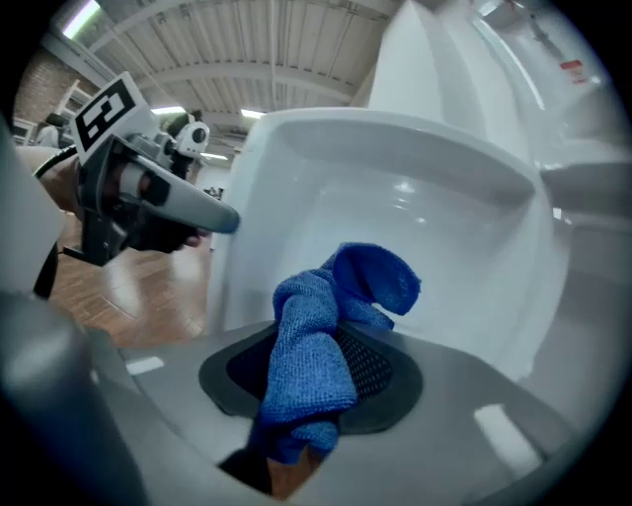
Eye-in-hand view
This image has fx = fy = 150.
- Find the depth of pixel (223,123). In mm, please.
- 2915mm
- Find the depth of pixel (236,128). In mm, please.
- 3223mm
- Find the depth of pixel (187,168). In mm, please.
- 1426mm
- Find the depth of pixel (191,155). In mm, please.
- 1269mm
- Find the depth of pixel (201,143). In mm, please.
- 1266mm
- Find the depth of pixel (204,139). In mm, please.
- 1275mm
